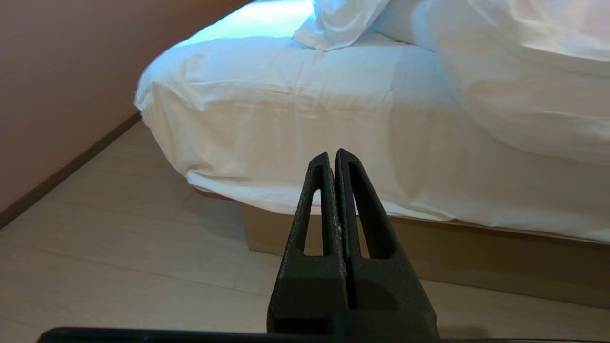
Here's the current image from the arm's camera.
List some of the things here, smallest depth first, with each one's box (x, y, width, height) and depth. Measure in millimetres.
- white pillow: [372, 0, 63, 51], 590 mm
- bed with white sheet: [136, 0, 474, 242], 590 mm
- white pillow: [293, 0, 96, 51], 596 mm

